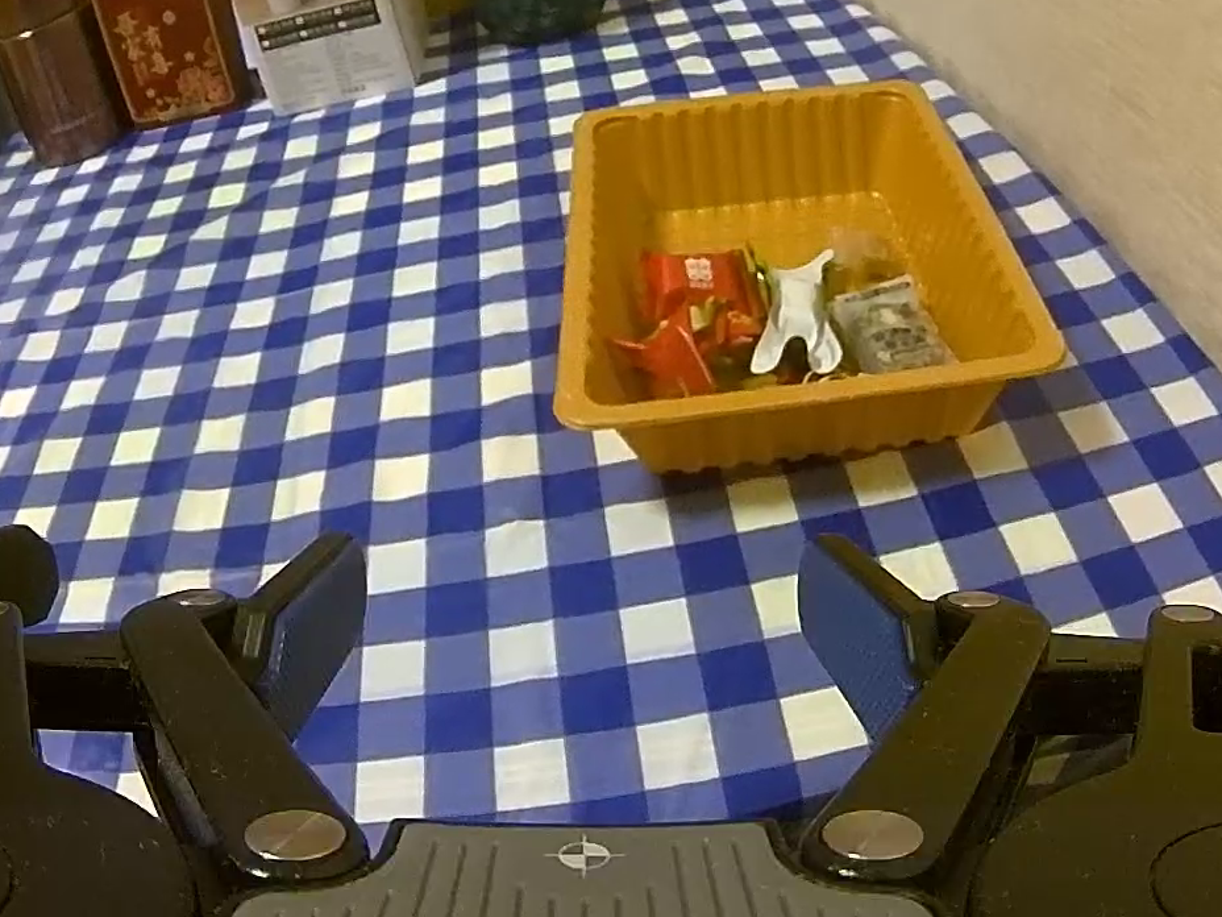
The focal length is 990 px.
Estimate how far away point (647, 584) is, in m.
0.401
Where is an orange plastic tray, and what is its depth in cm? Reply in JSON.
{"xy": [778, 173], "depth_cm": 59.9}
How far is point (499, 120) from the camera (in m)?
0.759
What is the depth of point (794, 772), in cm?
32.2
